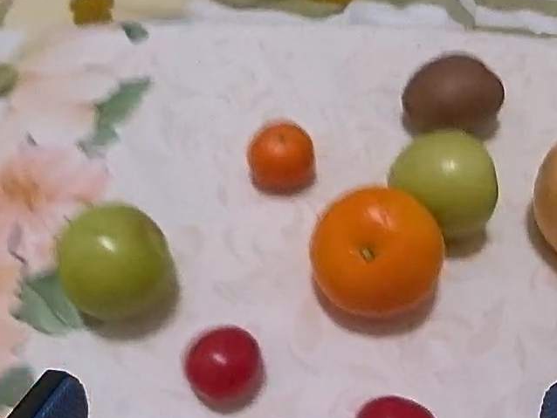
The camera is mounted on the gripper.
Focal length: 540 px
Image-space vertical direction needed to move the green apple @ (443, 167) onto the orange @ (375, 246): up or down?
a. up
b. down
b
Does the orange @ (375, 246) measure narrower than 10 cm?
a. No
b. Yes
b
